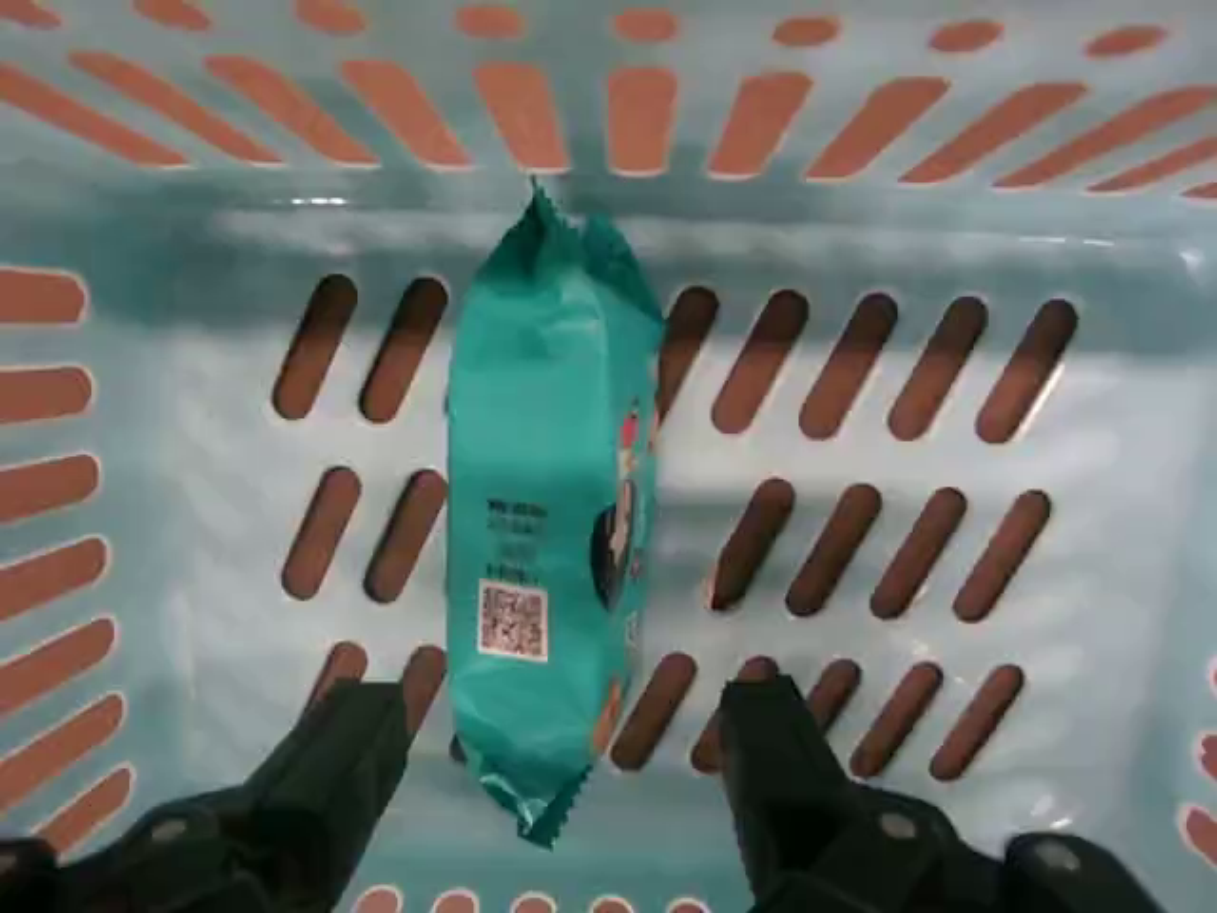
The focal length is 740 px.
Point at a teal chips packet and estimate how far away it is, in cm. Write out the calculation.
Pixel: (552, 516)
Edge pixels: (527, 840), (564, 214)
Apparent span = √((564 − 527)² + (840 − 214)²) = 627 px
Physical span ≈ 12.2 cm
Distance = focal length × physical span ÷ apparent span = 740 × 12.2 ÷ 627 = 14.4 cm
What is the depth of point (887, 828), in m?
0.090
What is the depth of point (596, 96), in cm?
11.0
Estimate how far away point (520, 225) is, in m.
0.136
